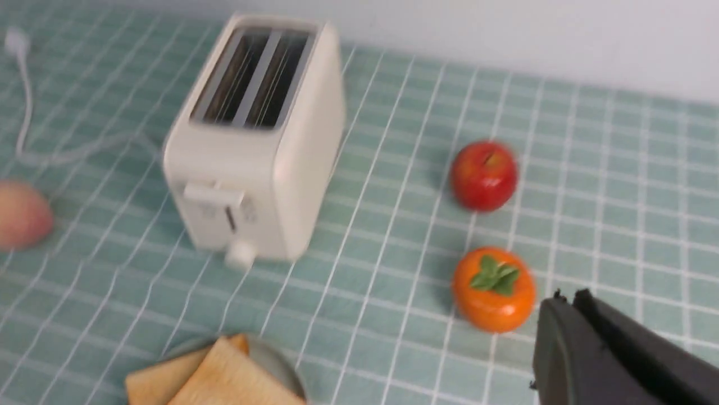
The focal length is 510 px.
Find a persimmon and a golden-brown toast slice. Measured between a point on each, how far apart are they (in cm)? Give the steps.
Persimmon: at (492, 283), depth ~ 49.5 cm
Golden-brown toast slice: at (231, 381), depth ~ 45.0 cm
Gap across the image ~ 25.4 cm
Depth gap = 49.5 - 45.0 = 4.5 cm
Distance = sqrt(gap across the image**2 + depth gap**2) = sqrt(25.4**2 + 4.5**2) = 25.8 cm
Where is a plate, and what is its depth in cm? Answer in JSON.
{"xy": [265, 355], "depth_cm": 51.7}
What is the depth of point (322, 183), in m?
0.577
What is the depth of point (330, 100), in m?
0.547
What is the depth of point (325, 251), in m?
0.592
